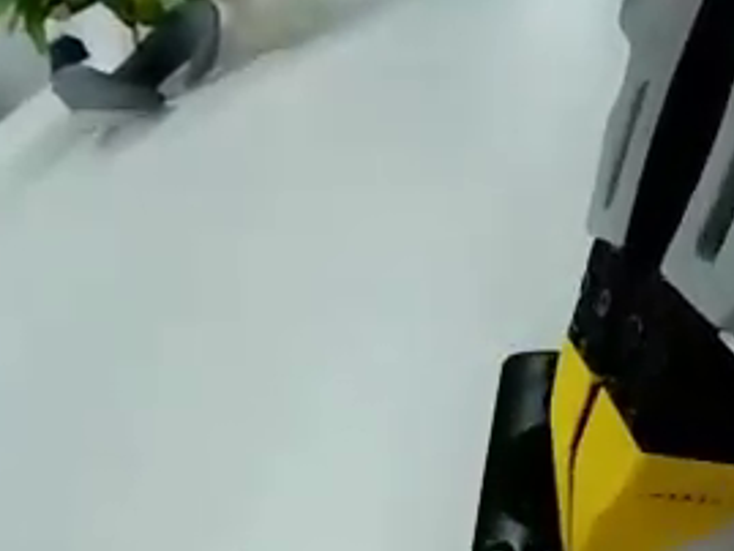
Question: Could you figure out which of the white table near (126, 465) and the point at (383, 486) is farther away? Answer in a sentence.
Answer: Of the white table near (126, 465) and the point at (383, 486), the one farther from the camera is the white table near (126, 465).

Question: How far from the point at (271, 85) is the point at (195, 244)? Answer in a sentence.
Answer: A straight line from the point at (195, 244) to the point at (271, 85) would be 22.8 centimeters long.

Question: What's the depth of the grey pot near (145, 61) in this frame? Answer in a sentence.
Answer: Relative to the camera, the grey pot near (145, 61) sits at a depth of 52.7 centimeters.

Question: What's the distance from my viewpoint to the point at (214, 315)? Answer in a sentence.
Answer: The distance from the camera to the point at (214, 315) is 24.1 centimeters.

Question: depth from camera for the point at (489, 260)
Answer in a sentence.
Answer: The point at (489, 260) sits 22.6 centimeters from the camera.

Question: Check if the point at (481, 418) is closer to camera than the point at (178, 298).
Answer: Yes.

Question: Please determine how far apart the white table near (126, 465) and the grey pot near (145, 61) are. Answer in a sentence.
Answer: A straight line from the white table near (126, 465) to the grey pot near (145, 61) would be 46.2 centimeters long.

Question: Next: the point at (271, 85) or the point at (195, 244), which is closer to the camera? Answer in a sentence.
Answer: Between the point at (271, 85) and the point at (195, 244), the one closer to the camera is the point at (195, 244).

